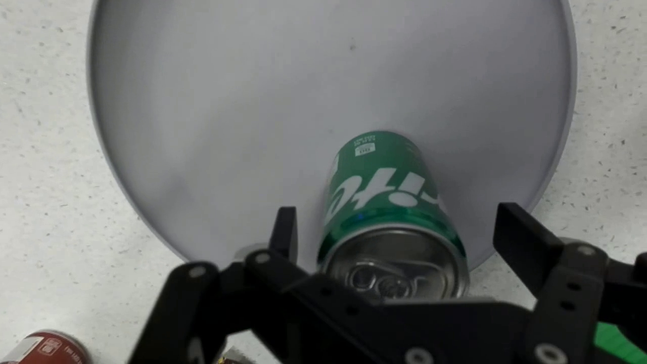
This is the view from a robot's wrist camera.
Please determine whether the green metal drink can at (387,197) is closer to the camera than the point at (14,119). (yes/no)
Yes.
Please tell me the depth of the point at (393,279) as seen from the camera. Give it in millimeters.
I'd estimate 139mm.
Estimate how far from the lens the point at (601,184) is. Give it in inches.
8.8in or so.
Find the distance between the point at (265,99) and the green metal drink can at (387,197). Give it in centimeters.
About 11.1cm apart.
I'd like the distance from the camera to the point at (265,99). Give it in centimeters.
Estimated at 21.5cm.
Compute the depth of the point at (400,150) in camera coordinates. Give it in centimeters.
I'd estimate 18.4cm.
